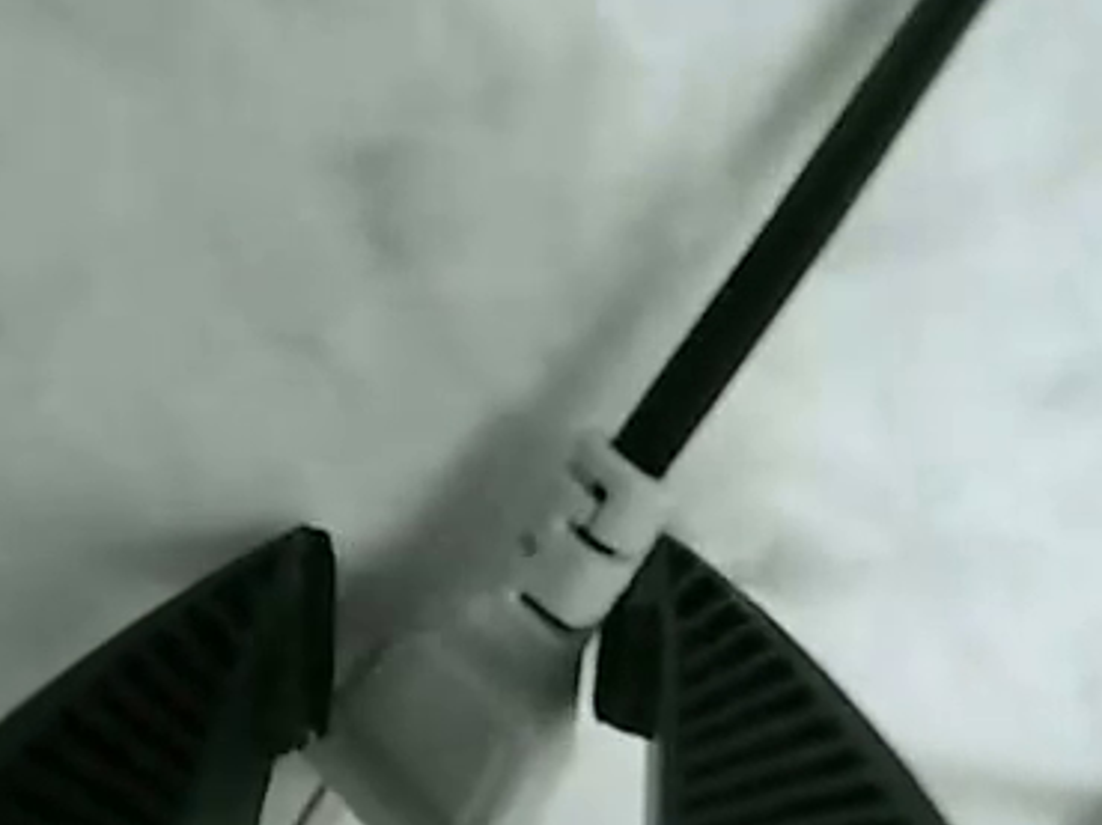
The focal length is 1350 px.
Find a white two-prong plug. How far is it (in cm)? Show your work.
Pixel: (442, 752)
Opposite edges: (404, 638), (558, 778)
Apparent span = √((558 - 404)² + (778 - 638)²) = 208 px
Actual span ≈ 1.9 cm
Depth = focal length · actual span / apparent span = 1350 · 1.9 / 208 = 12.3 cm
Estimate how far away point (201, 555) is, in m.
0.123
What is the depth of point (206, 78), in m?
0.103
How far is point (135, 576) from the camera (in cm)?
12.4
